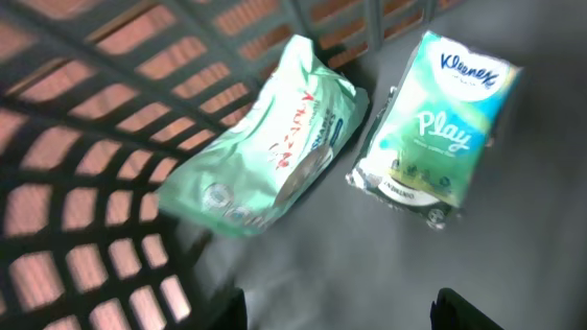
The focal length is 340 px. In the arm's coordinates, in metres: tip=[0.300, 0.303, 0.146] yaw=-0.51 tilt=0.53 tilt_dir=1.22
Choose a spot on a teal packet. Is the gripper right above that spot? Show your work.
Teal packet: pixel (235, 187)
Going straight down, the gripper lands at: (353, 252)
Offset right in the image ≈ -0.059 m
Offset up in the image ≈ 0.039 m
Image right, in the arm's axes = (cos(yaw), sin(yaw)) = (cos(-0.51), sin(-0.51)) = (0.873, -0.488)
Image up, in the arm's axes = (-sin(yaw), cos(yaw)) = (0.488, 0.873)
Move = offset right · image right + offset up · image up = -0.059 · (0.873, -0.488) + 0.039 · (0.488, 0.873) = (-0.032, 0.063) m
Target = tip + move = (0.300, 0.303) + (-0.032, 0.063) = (0.268, 0.366) m
Distance to move = √((-0.032)² + 0.063²) = 0.071 m
Lined up (within 0.02 m)? 0.071 ≥ 0.02, so no
